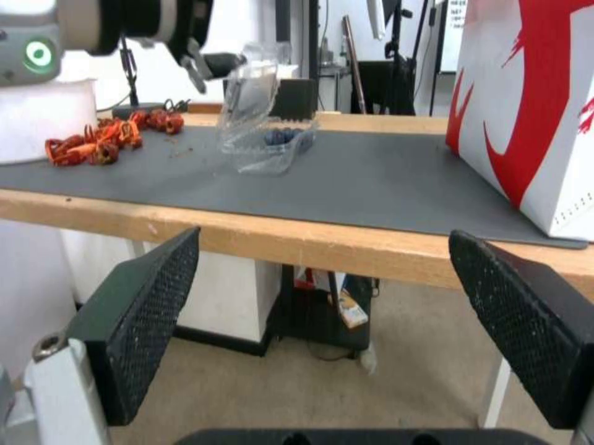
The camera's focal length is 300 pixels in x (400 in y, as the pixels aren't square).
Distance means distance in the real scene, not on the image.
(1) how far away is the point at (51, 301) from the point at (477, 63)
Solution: 1.673 metres.
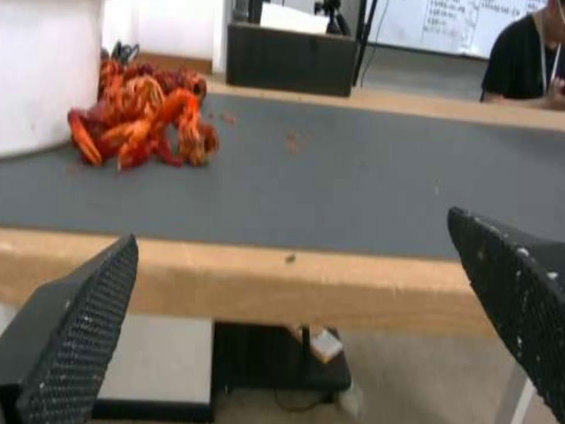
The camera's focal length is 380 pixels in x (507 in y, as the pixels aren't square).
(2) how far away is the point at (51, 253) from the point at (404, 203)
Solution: 0.228 metres.
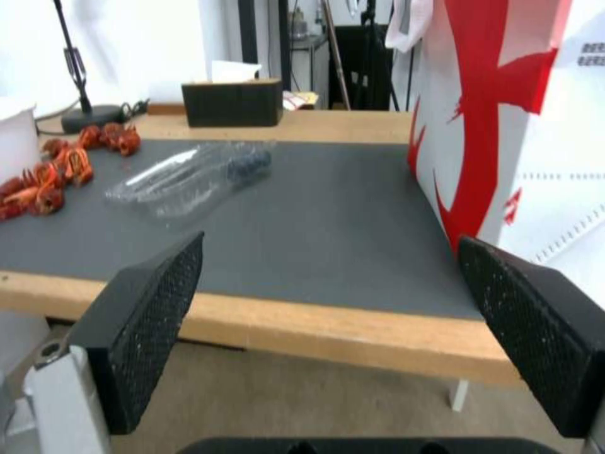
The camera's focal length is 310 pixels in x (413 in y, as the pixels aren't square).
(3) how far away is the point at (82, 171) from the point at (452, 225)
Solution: 0.583 metres.
